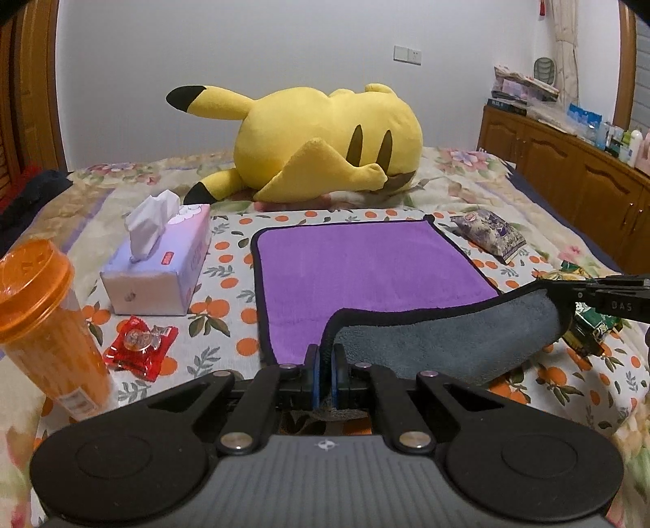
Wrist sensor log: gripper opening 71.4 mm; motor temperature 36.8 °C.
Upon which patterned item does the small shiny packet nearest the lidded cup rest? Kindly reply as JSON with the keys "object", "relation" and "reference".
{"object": "small shiny red packet", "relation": "on", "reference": "white cloth with a fruit print"}

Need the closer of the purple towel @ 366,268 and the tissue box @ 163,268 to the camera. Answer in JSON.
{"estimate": "tissue box"}

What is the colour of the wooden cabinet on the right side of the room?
Brown

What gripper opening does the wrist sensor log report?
The reported gripper opening is 71.4 mm.

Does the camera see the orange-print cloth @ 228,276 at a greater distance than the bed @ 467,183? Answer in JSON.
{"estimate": false}

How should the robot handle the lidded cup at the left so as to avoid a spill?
Grip gently and keep upright

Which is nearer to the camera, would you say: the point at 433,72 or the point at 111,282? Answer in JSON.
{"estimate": "point at 111,282"}

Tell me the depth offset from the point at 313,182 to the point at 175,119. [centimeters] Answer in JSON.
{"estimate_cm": 76.4}

